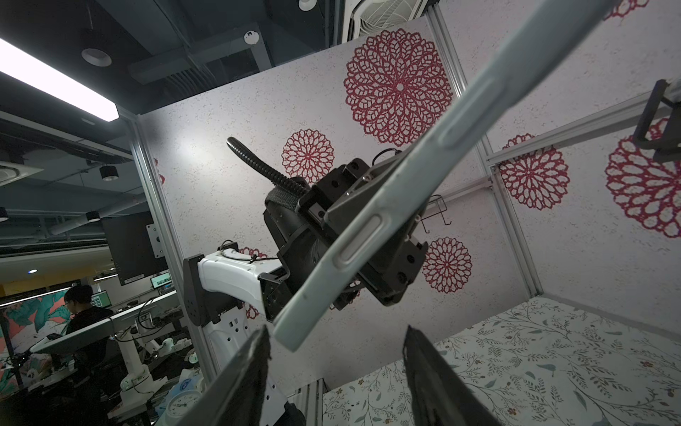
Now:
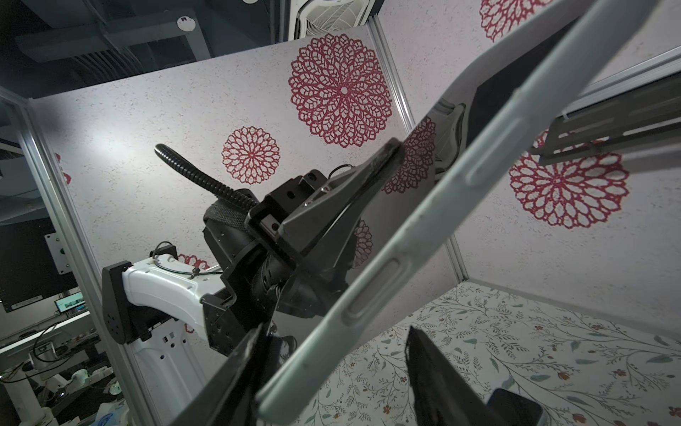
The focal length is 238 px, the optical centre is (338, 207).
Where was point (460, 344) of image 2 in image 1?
[533, 368]
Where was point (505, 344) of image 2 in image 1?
[596, 378]
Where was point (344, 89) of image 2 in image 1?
[399, 86]
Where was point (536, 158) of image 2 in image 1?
[649, 153]
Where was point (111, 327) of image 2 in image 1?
[190, 311]
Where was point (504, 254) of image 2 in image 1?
[594, 269]
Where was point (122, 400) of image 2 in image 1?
[198, 369]
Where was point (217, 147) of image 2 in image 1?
[278, 150]
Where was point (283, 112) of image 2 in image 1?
[338, 113]
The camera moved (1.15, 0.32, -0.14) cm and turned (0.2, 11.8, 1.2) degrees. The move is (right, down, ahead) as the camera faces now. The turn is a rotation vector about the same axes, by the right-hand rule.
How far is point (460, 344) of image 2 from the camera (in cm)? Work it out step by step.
In image 1: (533, 368)
Lens distortion: small, but non-square pixels can throw off triangulation
Estimated depth ≈ 57.0 cm
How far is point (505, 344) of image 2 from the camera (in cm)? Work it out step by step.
In image 1: (596, 378)
Lens distortion: small, but non-square pixels can throw off triangulation
Estimated depth ≈ 52.0 cm
